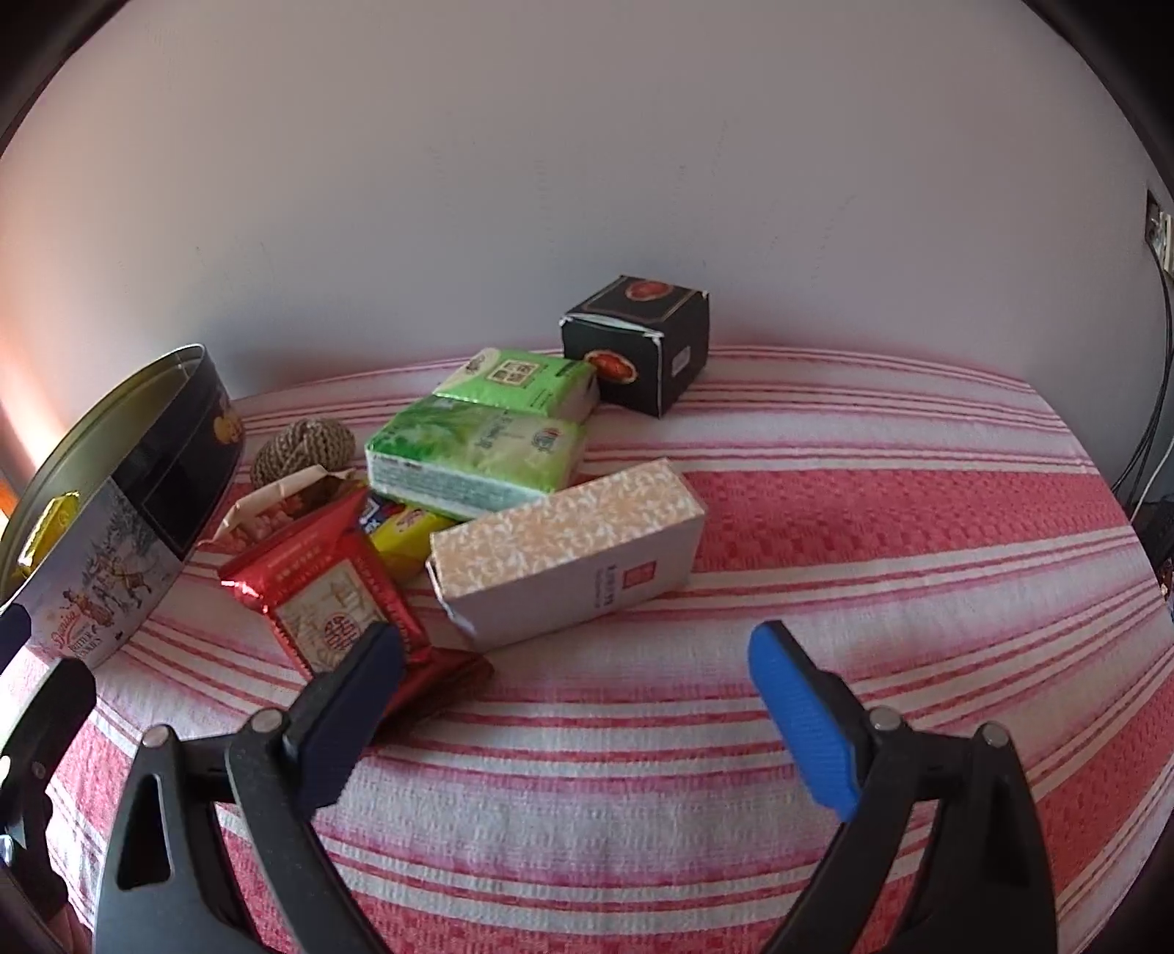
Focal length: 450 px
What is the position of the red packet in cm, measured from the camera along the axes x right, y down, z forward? (-7.1, 2.8, 11.7)
